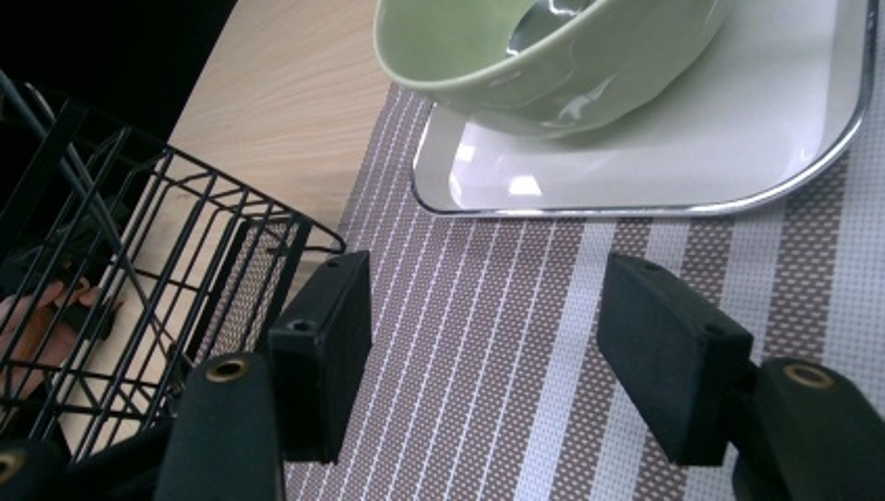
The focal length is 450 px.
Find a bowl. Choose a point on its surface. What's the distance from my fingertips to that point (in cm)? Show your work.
Where the fingertips would meet: pixel (477, 285), depth ≈ 11.2 cm
Bowl: pixel (554, 90), depth ≈ 11.9 cm
Forward = object depth - fingertip depth = 11.9 - 11.2 = 0.7 cm
Right of the fingertips ≈ 2.1 cm
Down from the fingertips ≈ -5.1 cm
Total distance = sqrt(forward^2 + right^2 + down^2) = sqrt(0.7^2 + 2.1^2 + (-5.1)^2) = 5.6 cm
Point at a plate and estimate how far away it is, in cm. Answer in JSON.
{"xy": [750, 124], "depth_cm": 13.2}
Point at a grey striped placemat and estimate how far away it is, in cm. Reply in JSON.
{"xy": [495, 418], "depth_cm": 15.2}
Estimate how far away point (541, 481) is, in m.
0.135
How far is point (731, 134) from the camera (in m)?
0.135
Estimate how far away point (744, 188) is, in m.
0.127
